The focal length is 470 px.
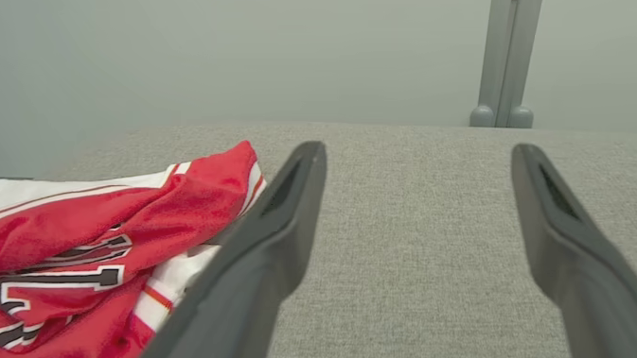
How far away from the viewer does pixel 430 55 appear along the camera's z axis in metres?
0.69

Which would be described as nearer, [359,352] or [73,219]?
[359,352]

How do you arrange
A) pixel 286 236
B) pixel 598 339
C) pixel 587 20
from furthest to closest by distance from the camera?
pixel 587 20 → pixel 286 236 → pixel 598 339

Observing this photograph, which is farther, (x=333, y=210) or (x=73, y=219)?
(x=333, y=210)

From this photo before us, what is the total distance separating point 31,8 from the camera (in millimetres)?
737

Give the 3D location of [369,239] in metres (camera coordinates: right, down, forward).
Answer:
(0.033, 0.038, 0.293)

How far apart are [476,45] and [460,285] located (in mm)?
523

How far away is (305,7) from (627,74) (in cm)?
52.5

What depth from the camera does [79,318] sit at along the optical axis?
0.809ft

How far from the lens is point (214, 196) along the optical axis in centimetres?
28.4

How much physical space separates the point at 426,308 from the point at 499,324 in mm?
38

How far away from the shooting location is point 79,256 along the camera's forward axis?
253 millimetres

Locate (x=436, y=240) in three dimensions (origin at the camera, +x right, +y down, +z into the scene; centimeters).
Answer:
(7.5, 3.9, 28.5)

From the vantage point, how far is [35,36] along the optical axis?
76.2 cm

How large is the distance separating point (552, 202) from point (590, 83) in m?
0.74

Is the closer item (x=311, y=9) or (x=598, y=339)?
(x=598, y=339)

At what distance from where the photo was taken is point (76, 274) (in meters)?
0.24

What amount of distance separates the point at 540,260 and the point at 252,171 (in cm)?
27.1

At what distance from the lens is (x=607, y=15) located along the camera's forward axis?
618mm

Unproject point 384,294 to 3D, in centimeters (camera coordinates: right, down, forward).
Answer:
(3.7, 6.3, 25.6)

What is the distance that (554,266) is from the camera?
77 mm

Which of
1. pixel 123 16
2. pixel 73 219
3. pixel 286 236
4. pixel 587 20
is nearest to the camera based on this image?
pixel 286 236

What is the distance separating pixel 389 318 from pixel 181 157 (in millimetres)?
240
